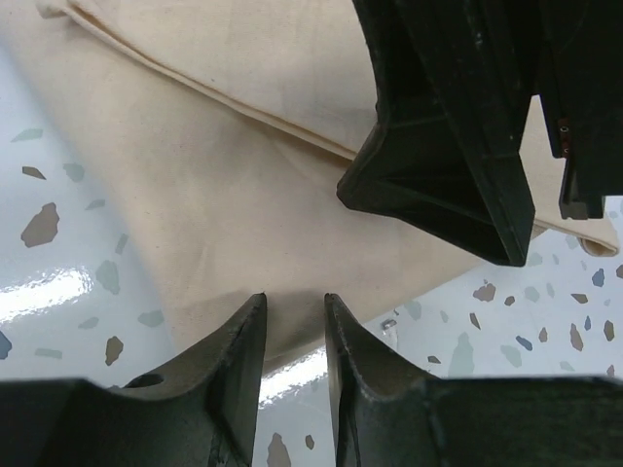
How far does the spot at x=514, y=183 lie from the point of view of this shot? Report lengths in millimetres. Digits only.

103

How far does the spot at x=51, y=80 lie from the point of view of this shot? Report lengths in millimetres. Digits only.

159

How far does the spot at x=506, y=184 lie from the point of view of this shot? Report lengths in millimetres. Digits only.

98

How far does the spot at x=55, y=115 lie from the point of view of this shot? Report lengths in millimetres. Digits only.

160

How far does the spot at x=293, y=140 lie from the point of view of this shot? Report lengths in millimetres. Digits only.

182

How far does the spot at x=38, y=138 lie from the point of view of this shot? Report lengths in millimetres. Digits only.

184

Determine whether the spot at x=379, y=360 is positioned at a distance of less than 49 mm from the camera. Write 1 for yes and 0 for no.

0

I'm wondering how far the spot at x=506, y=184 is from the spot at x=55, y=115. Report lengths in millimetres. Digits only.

177

